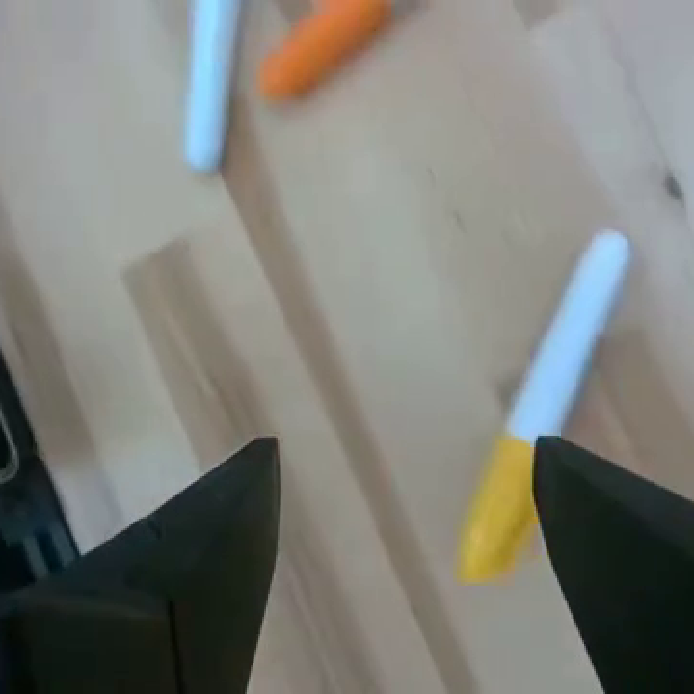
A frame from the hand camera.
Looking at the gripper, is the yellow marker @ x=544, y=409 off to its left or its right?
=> Right.
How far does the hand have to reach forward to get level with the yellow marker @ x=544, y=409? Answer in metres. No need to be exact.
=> About 0.03 metres.
